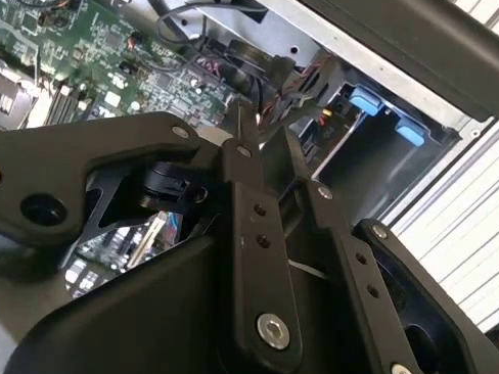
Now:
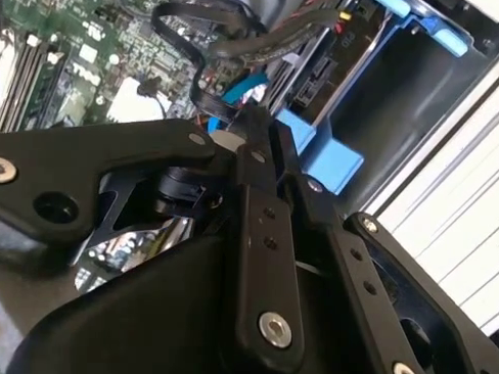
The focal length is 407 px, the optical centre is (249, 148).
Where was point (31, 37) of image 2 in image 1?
[64, 87]
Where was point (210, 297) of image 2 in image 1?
on the gripper
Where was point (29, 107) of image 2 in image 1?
hidden
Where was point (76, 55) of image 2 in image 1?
[101, 100]
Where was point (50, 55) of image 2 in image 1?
[80, 103]
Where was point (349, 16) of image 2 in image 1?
[330, 113]
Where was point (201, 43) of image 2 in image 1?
[211, 93]
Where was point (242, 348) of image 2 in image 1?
on the gripper
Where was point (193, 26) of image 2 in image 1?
[205, 79]
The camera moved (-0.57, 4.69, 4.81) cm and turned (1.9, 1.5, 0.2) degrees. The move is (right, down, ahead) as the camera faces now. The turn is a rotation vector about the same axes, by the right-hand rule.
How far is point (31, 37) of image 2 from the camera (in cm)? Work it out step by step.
In image 1: (64, 87)
Lens distortion: small
Corrected for the turn = (64, 87) rotated by (-1.9, -1.5, -0.2) degrees = (52, 101)
Disparity in y = 101 − 37 = 64 px
Pixels from centre = 101 − 148 = -47 px
Depth = (focal length × move down − pixels from centre × move ahead) ÷ disparity = (407 × 4.69 − (-47) × 4.81) ÷ 64 = (1908.83 − (-226.07)) ÷ 64 = 2134.9 ÷ 64 = 33.4 cm
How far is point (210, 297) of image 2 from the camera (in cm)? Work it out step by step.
In image 1: it moves with the camera, so can't triangulate
Estimated depth ≈ 7.5 cm
